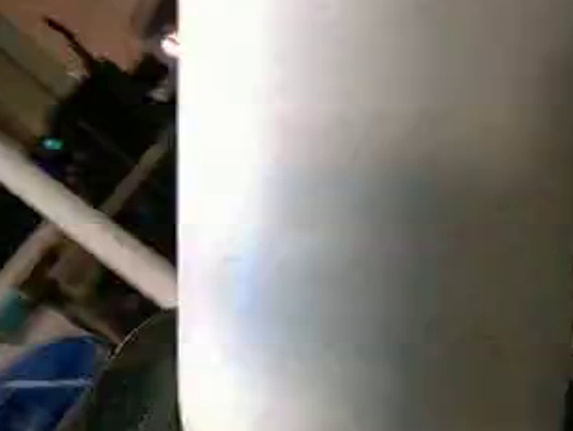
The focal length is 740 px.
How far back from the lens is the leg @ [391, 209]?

Along the camera's viewing axis, the leg @ [391, 209] is 2.5 in out.

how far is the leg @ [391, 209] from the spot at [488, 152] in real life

The distance separating the spot at [488, 152] and the leg @ [391, 209] is roughly 0.4 in.

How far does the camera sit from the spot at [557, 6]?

From the lens, the spot at [557, 6] is about 2.5 in away.

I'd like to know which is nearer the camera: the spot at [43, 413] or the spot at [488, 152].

Between the spot at [488, 152] and the spot at [43, 413], the nearer to the camera turns out to be the spot at [488, 152].

